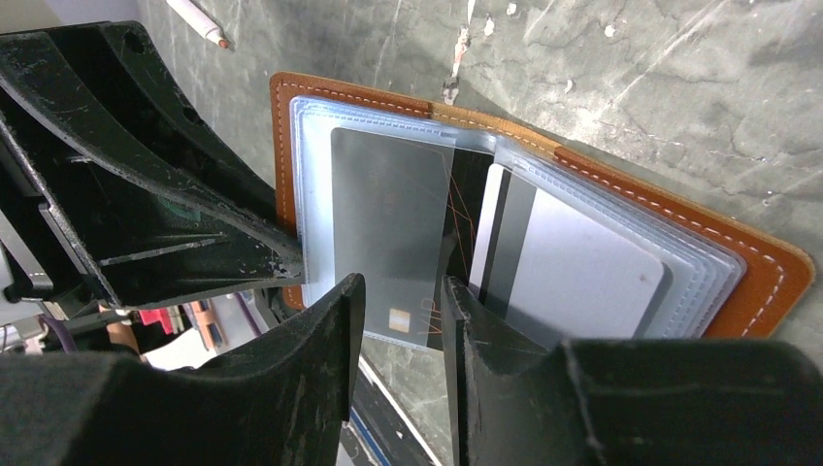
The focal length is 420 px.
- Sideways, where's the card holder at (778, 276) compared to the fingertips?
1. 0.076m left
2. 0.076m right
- 2
